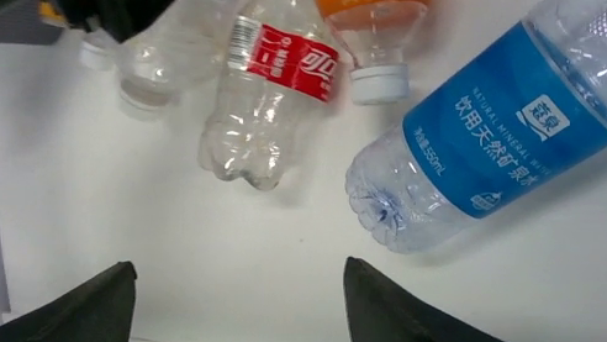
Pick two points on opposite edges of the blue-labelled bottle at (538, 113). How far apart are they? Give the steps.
Physical span: about 5.9 cm
Endpoints: (486, 49), (579, 163)
Span in the image = sqrt((579 - 486)^2 + (163 - 49)^2) = 147 px
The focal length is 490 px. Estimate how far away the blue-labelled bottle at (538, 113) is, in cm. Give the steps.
Depth = focal length * physical span / span in the image = 490 * 5.9 / 147 = 19.7 cm
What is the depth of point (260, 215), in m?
0.38
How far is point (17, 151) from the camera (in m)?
0.69
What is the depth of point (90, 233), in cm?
56.8
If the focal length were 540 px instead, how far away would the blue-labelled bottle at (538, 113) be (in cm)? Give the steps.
Depth = focal length * physical span / span in the image = 540 * 5.9 / 147 = 21.7 cm
